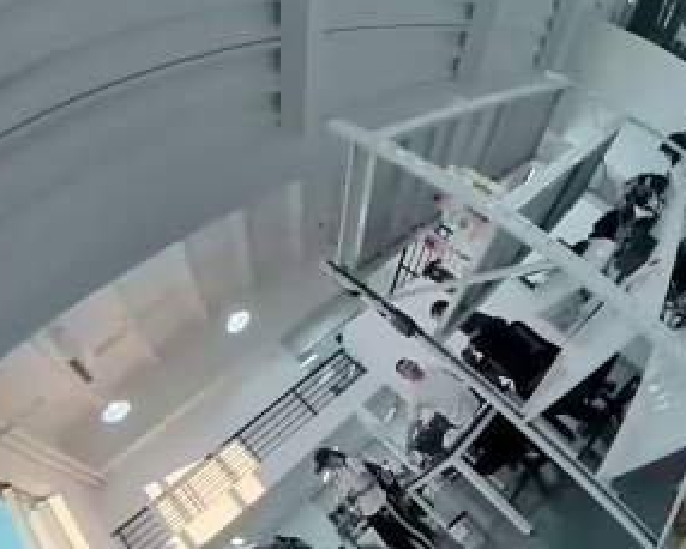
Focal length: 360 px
[request] Quick check: how far is the point at (404, 228) from the point at (202, 99)? In meters, please. Just the number.
[reply] 1.13
[request] what depth is the point at (51, 281) at
In meters, please. Just the number.
[reply] 1.38
[request] Let me know the depth of the point at (516, 197). In meters, please. Just the number.
[reply] 0.94
